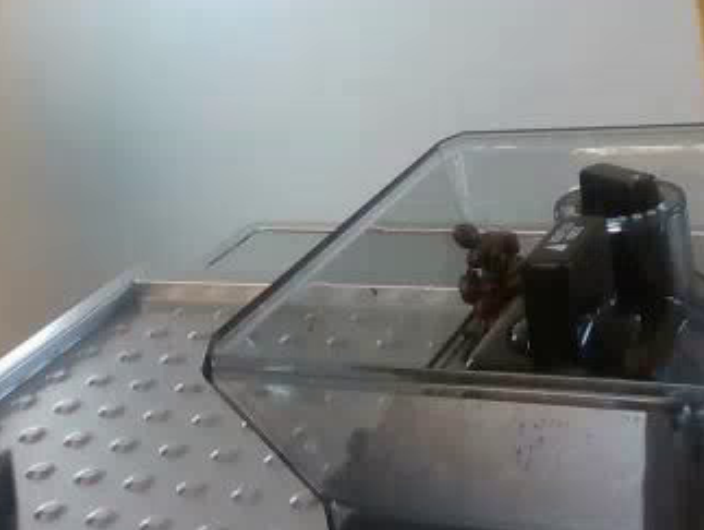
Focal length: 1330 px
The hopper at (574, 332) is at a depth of 0.32 metres.
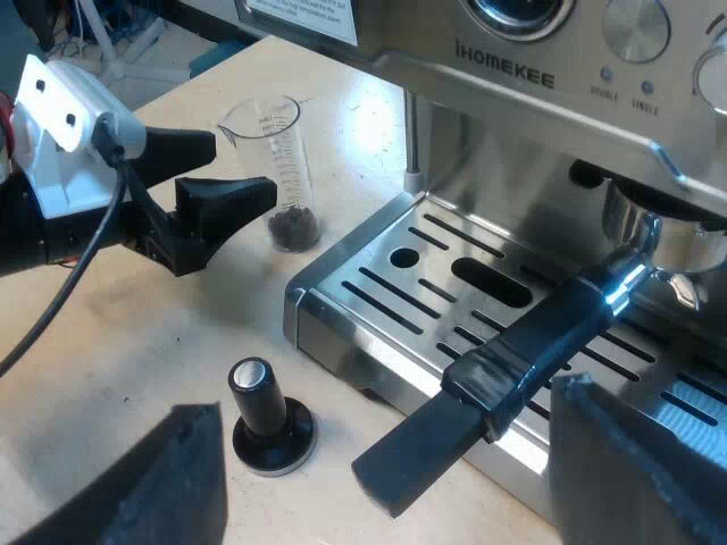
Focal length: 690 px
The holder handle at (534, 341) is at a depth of 0.26 metres.
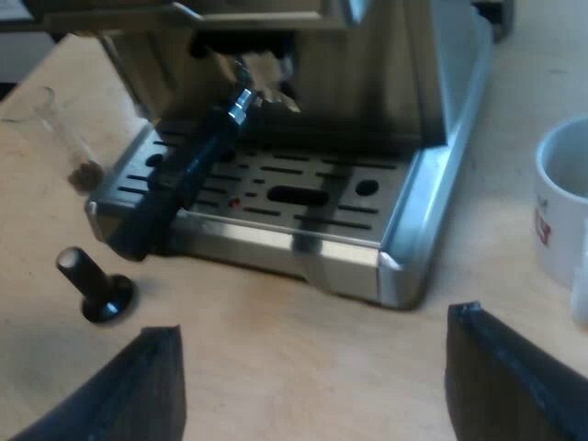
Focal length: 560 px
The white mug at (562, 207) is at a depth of 0.36 metres.
